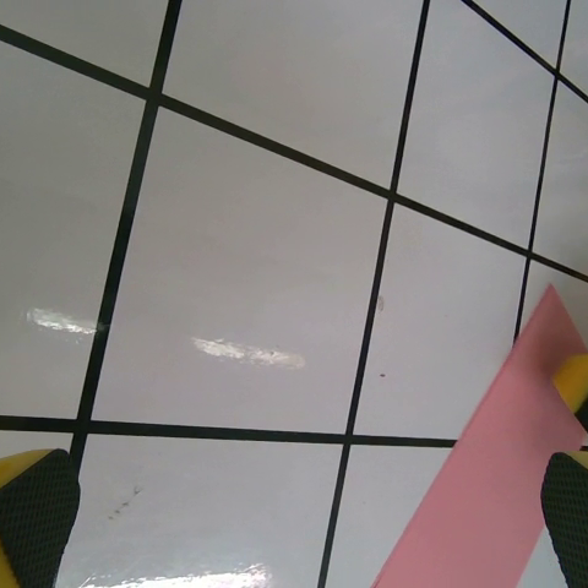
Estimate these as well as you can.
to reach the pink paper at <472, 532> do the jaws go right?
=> yes
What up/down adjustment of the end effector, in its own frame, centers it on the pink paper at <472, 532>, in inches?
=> down 5.4
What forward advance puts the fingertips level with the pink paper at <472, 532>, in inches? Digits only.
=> 3.7
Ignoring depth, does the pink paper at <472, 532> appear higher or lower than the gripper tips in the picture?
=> lower
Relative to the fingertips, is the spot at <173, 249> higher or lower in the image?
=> higher
